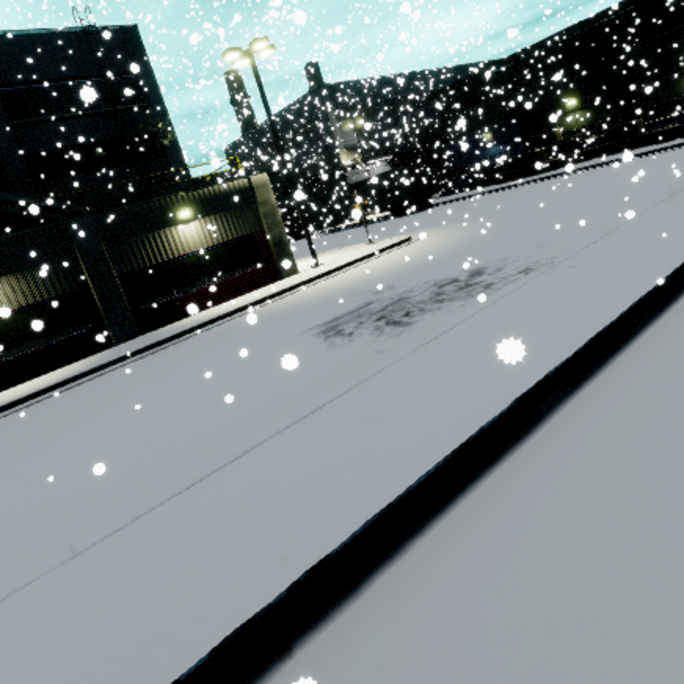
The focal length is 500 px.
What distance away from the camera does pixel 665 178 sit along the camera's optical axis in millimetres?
19268

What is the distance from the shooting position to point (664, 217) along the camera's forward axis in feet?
39.0

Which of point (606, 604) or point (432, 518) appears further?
point (432, 518)

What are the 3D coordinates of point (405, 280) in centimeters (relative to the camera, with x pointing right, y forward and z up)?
(196, 1557, 196)

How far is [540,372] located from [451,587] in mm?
2951

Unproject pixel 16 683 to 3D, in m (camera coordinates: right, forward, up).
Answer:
(-2.42, 3.81, -2.52)

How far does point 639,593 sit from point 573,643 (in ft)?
1.99

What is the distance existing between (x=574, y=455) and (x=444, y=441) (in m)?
1.30

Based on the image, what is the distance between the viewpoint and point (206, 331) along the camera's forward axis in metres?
17.6

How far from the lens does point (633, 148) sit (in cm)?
3317

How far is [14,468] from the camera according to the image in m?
9.55

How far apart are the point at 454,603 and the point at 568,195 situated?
76.2 feet

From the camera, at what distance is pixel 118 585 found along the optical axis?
4.56m

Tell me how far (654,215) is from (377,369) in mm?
9208

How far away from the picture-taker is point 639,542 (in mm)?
3932

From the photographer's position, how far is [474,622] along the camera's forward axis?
12.2 feet

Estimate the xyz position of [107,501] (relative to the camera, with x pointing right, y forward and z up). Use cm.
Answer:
(-323, 694, -216)

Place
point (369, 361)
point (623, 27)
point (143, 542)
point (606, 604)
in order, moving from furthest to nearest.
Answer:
point (623, 27) > point (369, 361) > point (143, 542) > point (606, 604)

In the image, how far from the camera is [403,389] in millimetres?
6832

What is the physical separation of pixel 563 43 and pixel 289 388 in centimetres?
4776

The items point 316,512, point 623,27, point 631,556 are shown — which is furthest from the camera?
point 623,27

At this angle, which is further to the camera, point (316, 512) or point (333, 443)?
point (333, 443)

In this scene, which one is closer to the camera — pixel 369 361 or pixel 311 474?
pixel 311 474
